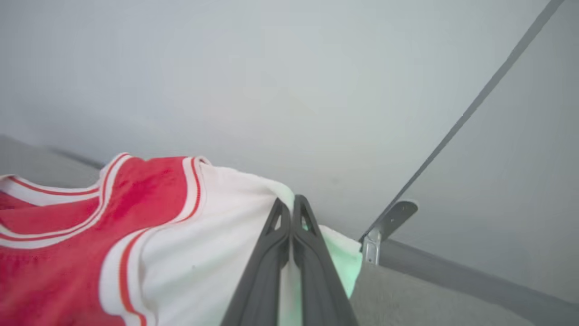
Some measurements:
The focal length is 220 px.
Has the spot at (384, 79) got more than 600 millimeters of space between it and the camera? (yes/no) no
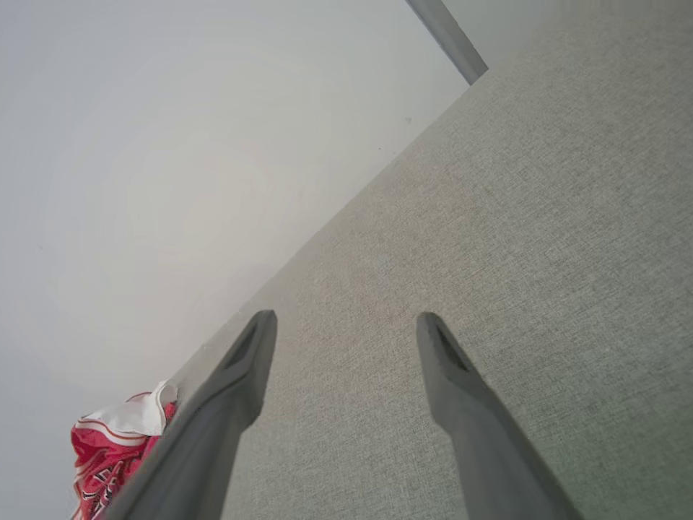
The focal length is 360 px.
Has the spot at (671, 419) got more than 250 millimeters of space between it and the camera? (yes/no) no
